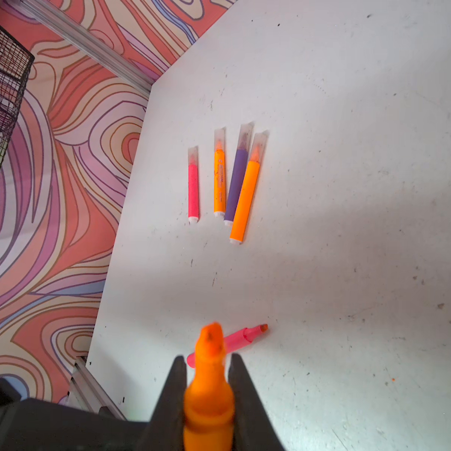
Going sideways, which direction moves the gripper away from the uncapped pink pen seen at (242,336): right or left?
Left
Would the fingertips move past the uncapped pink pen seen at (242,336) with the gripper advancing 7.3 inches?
Yes
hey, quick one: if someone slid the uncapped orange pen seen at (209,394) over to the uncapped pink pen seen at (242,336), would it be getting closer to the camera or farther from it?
Farther
